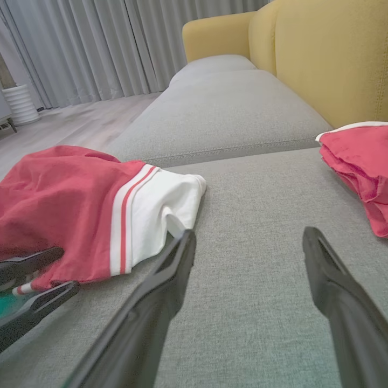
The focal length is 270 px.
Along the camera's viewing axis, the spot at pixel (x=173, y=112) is 75.7 centimetres out.
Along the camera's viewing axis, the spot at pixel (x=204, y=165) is 41.1 centimetres out.
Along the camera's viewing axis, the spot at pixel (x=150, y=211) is 23.7 centimetres out.
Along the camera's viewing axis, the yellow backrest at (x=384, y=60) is 42.3 centimetres out.
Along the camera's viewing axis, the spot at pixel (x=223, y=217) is 25.3 centimetres out.
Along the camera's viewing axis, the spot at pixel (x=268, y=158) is 38.3 centimetres out.
